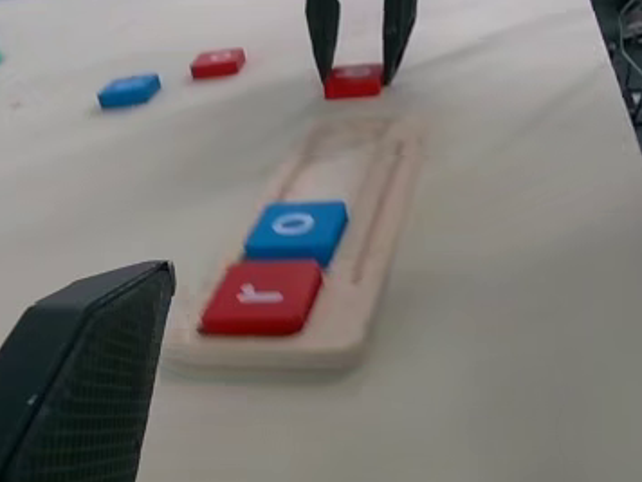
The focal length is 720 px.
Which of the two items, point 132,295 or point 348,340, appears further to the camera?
point 348,340

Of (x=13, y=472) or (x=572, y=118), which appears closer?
(x=13, y=472)

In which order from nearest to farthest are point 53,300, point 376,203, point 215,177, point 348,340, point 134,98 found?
1. point 53,300
2. point 348,340
3. point 376,203
4. point 215,177
5. point 134,98

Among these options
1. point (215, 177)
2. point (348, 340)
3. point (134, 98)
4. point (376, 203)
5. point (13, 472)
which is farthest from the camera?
point (134, 98)

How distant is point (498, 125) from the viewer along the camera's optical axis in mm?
308

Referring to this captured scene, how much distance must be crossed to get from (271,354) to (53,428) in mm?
129

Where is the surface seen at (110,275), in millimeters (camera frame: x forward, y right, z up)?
(95, -28, -5)

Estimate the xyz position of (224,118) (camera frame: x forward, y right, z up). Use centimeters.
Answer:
(37.3, -5.0, 6.4)

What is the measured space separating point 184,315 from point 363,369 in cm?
6.7

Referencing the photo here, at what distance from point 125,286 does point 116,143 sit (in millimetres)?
299

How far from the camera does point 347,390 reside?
0.186 m

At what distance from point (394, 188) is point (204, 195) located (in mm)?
84

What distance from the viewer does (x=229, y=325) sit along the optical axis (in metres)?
0.202

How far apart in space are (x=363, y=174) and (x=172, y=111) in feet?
0.536

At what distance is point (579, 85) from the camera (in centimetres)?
33.2

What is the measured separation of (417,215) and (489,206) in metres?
0.026

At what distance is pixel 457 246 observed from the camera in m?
0.234

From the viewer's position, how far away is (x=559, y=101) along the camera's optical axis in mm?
320

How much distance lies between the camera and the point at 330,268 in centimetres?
22.2

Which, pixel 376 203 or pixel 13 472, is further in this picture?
pixel 376 203

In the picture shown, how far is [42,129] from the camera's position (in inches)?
16.19

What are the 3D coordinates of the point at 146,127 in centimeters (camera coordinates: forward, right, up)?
(38.3, -9.2, 6.1)

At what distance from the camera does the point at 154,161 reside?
0.340 metres
